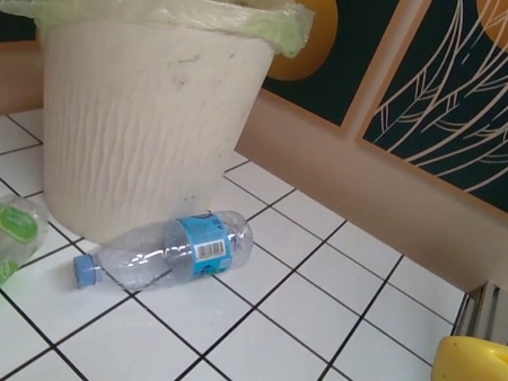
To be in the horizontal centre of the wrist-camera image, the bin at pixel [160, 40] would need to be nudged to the right.
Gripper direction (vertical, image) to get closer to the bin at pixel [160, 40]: up.
